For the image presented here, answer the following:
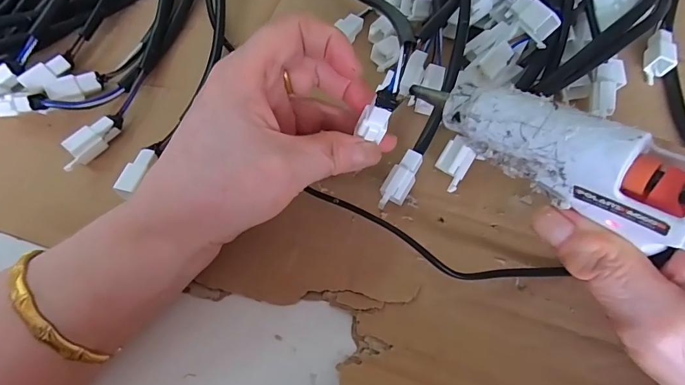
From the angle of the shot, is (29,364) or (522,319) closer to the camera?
(29,364)

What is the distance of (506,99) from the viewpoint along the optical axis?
0.150m

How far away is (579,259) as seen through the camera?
0.152m

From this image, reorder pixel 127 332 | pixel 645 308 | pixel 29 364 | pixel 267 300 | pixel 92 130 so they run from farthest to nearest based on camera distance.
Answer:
pixel 92 130 → pixel 267 300 → pixel 127 332 → pixel 29 364 → pixel 645 308

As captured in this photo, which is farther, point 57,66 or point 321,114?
point 57,66

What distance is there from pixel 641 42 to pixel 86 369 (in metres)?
0.388

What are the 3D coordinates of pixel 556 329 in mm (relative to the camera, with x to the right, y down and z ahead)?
(110, 71, 210)

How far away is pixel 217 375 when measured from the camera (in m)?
0.211

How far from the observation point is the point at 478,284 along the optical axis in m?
0.218

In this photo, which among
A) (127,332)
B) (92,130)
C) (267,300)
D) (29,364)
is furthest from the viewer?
(92,130)

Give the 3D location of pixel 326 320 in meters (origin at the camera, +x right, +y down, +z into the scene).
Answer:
(-0.009, 0.068, 0.220)

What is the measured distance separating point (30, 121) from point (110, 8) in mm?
100

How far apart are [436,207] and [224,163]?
0.129 m

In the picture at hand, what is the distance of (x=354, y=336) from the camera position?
0.710ft

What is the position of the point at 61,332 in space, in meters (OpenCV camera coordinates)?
(-0.115, 0.057, 0.168)

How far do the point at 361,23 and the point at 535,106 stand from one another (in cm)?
18.7

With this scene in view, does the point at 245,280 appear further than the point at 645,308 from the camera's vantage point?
Yes

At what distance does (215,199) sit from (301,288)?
80mm

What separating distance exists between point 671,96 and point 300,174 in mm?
261

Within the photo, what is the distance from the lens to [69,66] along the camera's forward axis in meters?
0.276

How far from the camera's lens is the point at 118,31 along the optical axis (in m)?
0.302

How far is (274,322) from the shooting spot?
221 mm

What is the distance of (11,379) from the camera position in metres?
0.165
